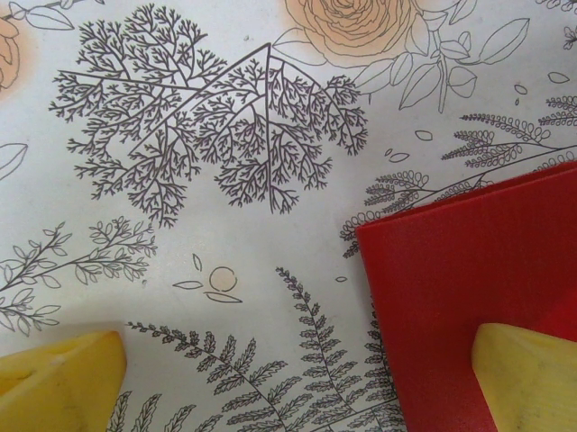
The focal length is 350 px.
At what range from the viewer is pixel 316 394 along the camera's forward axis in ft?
0.331

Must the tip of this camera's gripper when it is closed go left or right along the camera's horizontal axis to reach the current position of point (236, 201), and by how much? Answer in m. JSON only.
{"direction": "left", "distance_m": 0.017}

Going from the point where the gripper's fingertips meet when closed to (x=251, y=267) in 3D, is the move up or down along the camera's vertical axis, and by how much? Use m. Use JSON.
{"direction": "up", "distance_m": 0.020}

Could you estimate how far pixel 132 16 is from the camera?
0.314 ft

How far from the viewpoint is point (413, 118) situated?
0.340 ft

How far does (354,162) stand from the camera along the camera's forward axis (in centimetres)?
10.2

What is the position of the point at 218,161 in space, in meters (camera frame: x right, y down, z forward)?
(-0.020, -0.015, 0.098)

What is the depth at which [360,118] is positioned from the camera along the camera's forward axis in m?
0.102

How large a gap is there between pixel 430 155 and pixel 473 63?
0.032m

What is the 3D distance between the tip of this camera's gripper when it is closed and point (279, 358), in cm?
1.0

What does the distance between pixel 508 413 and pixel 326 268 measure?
0.054 meters

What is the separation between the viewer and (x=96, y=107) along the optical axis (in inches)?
3.73

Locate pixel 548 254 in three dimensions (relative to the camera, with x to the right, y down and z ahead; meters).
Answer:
(0.070, 0.010, 0.095)

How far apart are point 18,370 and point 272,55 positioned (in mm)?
97

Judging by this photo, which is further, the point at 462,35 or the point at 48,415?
the point at 462,35

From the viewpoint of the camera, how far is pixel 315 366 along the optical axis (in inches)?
3.97

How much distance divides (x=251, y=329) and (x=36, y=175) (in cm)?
7.2

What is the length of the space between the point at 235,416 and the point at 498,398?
2.70 inches

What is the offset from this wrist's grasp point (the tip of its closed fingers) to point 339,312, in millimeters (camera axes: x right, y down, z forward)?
(12, -6, 8)

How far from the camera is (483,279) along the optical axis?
0.306ft

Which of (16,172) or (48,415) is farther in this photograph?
(16,172)

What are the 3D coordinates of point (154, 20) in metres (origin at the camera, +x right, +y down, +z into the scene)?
(-0.038, -0.054, 0.096)

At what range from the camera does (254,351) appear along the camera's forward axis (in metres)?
0.099

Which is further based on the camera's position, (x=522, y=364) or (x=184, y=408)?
(x=184, y=408)

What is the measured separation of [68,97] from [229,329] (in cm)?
7.7
